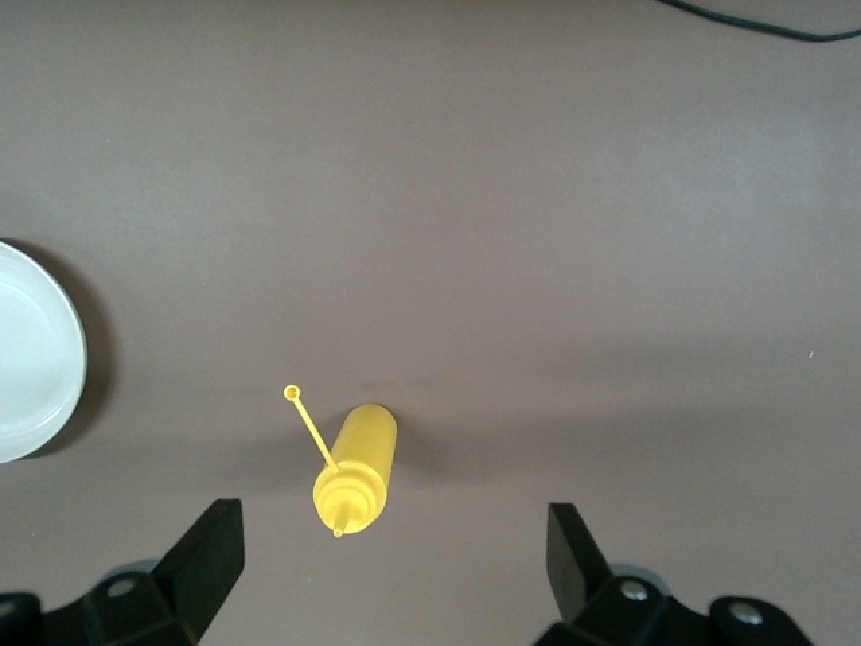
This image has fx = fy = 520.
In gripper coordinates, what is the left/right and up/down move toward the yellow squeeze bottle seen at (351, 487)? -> left 39 millimetres, down 61 millimetres
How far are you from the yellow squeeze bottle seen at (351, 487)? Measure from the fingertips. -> roughly 172 millimetres
